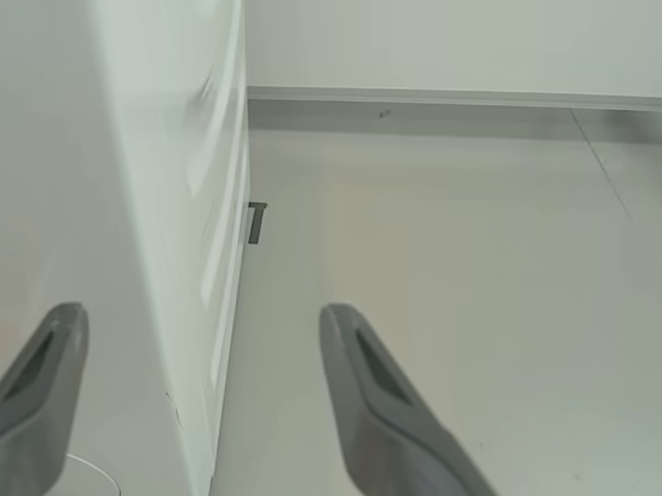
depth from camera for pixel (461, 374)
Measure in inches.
Roughly 22.1 inches.
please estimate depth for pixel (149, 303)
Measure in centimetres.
Close to 24.3 centimetres.
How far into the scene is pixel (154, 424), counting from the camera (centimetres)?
30.6 centimetres.
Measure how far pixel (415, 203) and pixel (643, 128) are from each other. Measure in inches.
Around 14.2 inches, point to point.
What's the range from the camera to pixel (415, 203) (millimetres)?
It's about 750 millimetres away.
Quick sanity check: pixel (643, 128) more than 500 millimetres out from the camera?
Yes.
